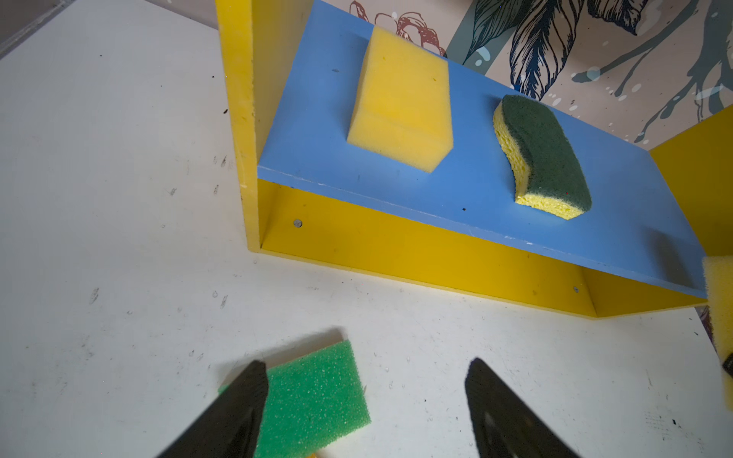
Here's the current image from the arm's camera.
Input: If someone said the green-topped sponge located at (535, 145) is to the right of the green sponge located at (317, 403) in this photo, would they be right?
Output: yes
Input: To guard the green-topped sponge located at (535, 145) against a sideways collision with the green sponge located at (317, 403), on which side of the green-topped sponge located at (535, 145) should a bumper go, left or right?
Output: left
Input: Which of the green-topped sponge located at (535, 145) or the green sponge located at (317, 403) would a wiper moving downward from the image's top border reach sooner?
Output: the green-topped sponge
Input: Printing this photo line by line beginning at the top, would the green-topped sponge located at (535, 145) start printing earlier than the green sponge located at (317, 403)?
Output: yes
